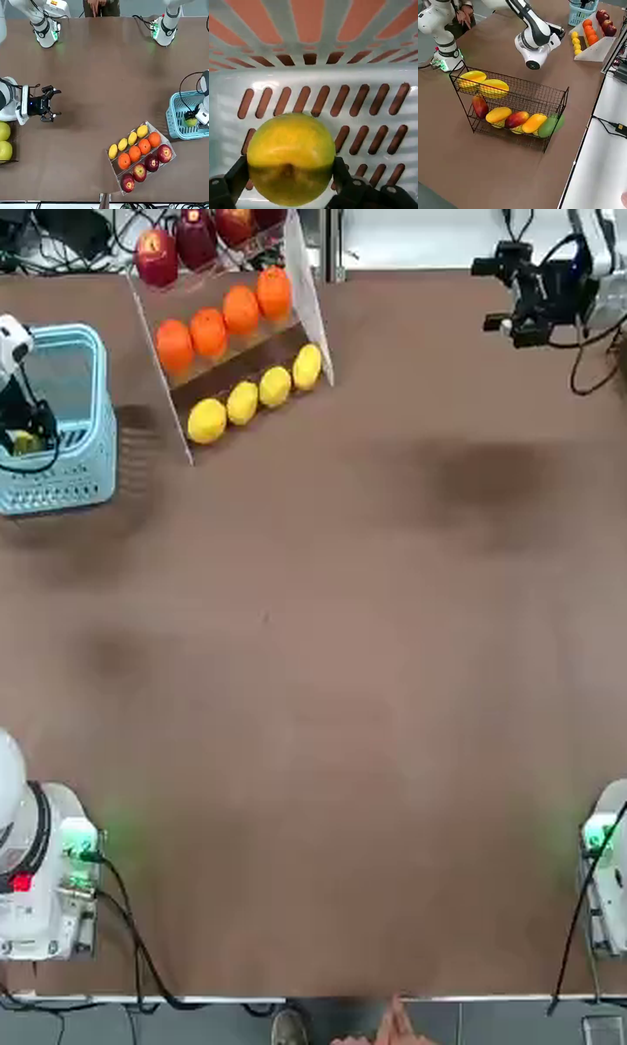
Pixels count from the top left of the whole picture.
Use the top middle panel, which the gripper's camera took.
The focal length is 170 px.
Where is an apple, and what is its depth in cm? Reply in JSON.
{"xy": [291, 157], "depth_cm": 12.1}
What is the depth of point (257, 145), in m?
0.13
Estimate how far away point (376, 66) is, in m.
0.18
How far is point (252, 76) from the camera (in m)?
0.19
